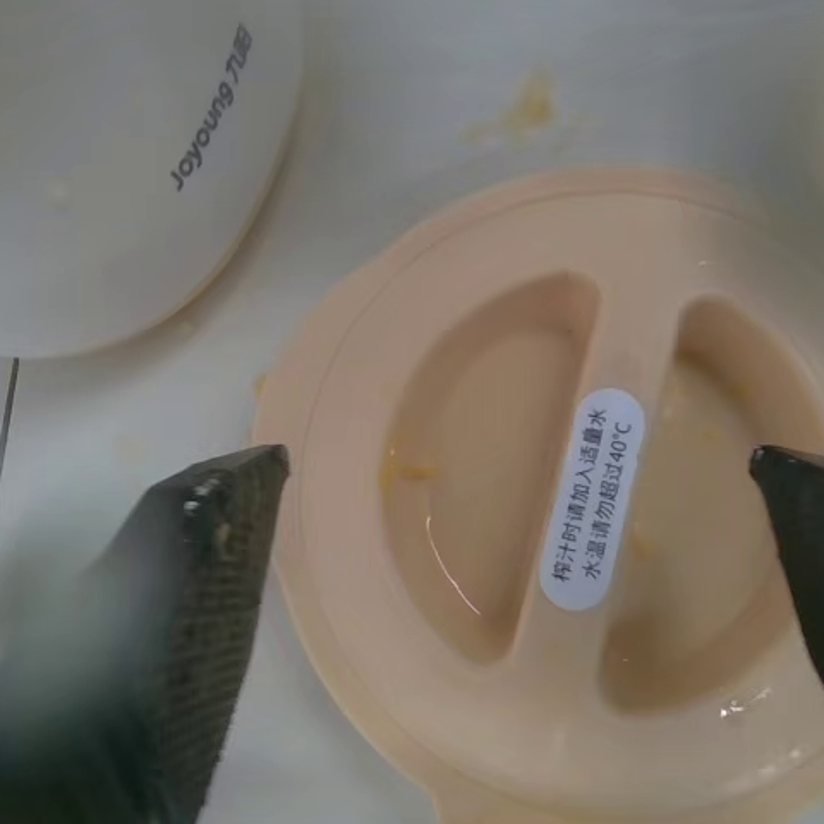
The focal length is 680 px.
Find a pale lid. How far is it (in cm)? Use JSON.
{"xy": [611, 500], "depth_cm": 11.8}
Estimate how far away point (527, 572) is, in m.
0.130
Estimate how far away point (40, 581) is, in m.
0.157
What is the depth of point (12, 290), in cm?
14.0
